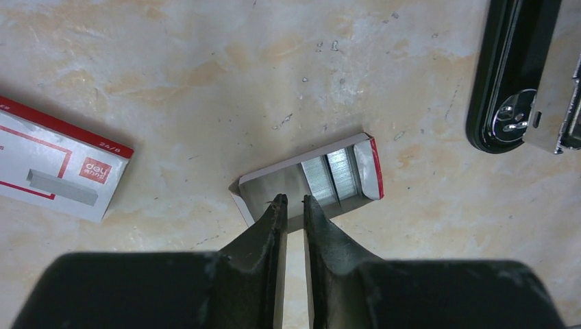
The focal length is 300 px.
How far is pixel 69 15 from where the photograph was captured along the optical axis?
0.106m

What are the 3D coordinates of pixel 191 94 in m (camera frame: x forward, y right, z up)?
(0.127, -0.045, 0.030)

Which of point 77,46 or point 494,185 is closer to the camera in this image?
point 77,46

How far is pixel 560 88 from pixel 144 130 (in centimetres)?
17.9

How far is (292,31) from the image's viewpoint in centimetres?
12.2

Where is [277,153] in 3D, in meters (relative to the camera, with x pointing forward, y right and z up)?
(0.148, -0.009, 0.006)

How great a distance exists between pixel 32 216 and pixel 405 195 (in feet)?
0.643

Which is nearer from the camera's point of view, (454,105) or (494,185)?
(454,105)

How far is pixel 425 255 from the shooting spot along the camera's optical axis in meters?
0.207

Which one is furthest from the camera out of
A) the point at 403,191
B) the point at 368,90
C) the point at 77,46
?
the point at 403,191

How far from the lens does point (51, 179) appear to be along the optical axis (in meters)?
0.122

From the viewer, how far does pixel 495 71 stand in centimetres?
13.9

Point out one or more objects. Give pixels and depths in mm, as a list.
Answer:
- desk (205,68): 123 mm
- little open cardboard tray (274,185): 152 mm
- staples (344,172): 154 mm
- red-and-white box (58,168): 120 mm

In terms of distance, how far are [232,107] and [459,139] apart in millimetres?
124

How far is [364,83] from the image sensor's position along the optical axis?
13.8cm

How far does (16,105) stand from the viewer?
0.373 ft

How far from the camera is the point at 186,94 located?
0.127m

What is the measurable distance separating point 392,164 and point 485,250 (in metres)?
0.120
